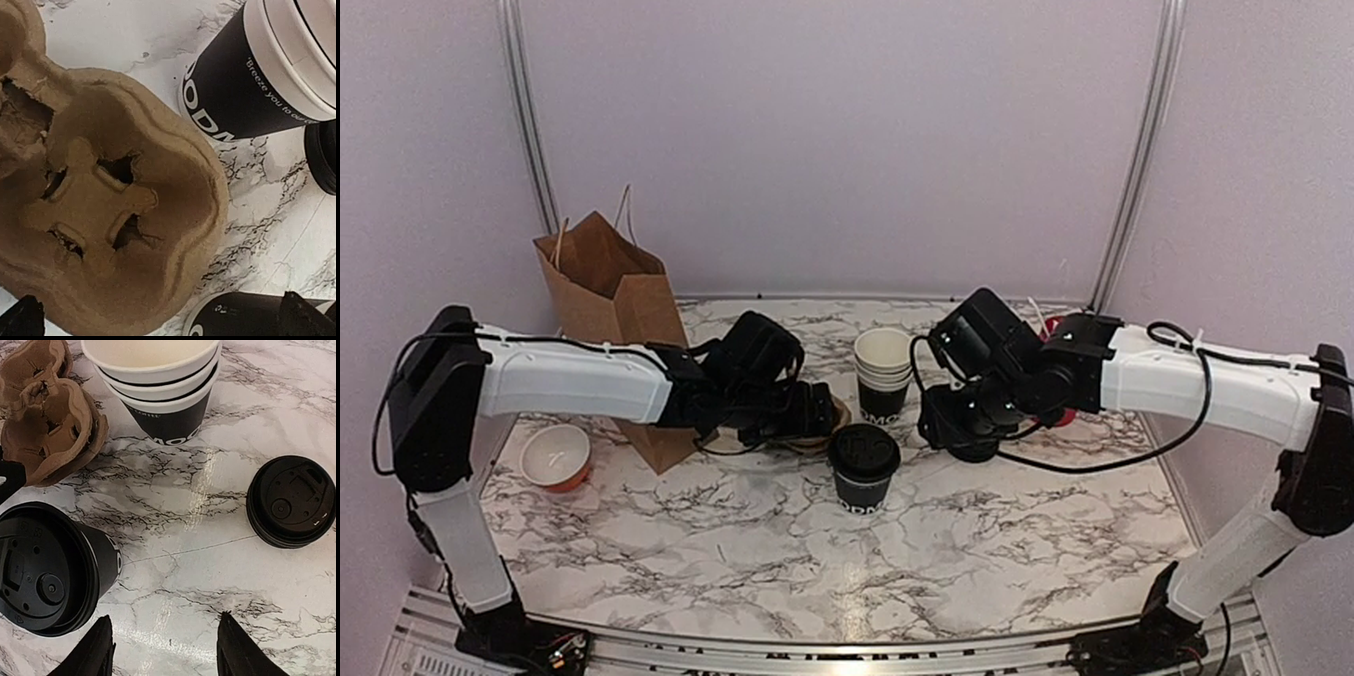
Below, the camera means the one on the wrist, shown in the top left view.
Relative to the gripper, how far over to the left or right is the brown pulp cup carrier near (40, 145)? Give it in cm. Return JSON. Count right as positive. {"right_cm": -5.1}
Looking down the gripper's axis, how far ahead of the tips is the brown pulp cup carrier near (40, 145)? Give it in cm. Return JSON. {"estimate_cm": 5.5}
